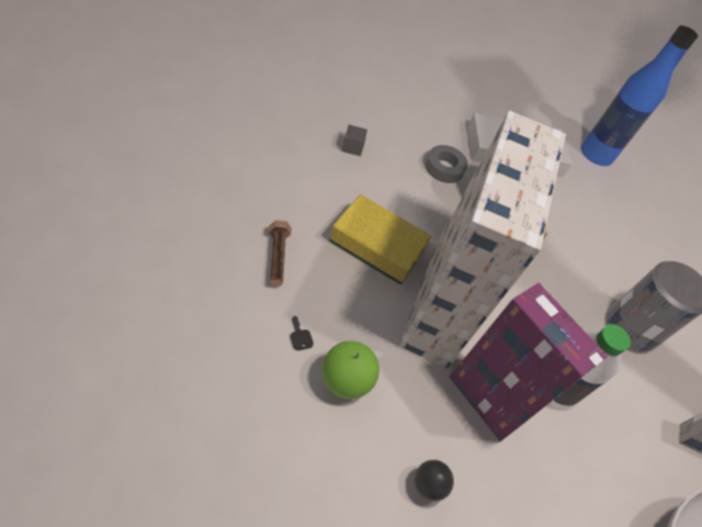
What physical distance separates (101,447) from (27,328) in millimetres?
155

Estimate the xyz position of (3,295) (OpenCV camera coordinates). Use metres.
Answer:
(-0.372, 0.035, 0.623)

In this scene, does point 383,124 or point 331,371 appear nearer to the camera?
point 331,371

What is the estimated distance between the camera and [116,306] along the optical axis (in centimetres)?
64.3

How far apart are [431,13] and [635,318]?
71.7cm

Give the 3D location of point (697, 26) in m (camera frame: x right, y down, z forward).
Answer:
(0.794, -0.543, 1.337)

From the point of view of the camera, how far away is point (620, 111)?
89.0 cm

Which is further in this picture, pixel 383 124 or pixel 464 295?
pixel 383 124

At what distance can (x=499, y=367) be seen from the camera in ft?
1.945

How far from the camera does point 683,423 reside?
0.698 meters

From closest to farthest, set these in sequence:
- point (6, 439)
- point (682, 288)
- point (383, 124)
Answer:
1. point (6, 439)
2. point (682, 288)
3. point (383, 124)

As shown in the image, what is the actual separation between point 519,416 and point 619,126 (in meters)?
0.537

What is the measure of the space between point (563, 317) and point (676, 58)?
0.509 meters

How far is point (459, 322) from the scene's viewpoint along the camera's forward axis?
61.0 cm

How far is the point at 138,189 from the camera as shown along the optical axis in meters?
0.742

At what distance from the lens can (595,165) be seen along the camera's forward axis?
963 millimetres

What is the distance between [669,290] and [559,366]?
0.248 meters

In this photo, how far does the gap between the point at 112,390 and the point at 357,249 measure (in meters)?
0.324

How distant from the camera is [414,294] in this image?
73.5 centimetres

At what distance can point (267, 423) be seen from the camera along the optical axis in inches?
23.72

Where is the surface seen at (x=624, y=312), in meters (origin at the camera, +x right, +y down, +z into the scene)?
(0.345, 0.062, 0.734)

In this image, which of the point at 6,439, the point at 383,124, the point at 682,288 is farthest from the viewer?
the point at 383,124
